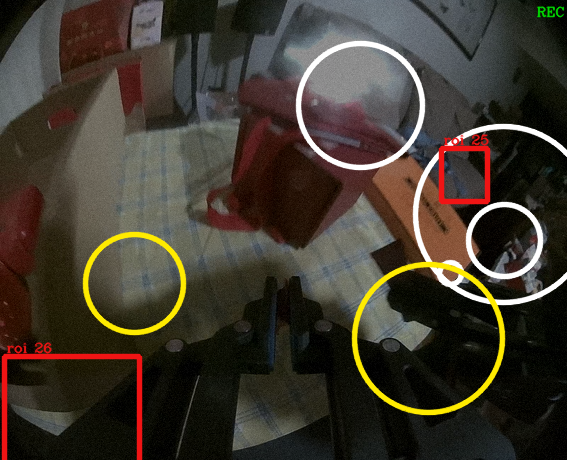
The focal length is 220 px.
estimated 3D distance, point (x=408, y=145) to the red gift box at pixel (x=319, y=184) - 781 mm
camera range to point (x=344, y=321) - 197 mm
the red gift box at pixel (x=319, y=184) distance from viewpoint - 170 mm
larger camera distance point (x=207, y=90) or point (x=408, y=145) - point (x=207, y=90)
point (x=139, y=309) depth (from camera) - 154 mm
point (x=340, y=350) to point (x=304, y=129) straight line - 165 mm
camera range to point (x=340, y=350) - 66 mm
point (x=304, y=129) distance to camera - 171 mm
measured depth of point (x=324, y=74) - 726 mm
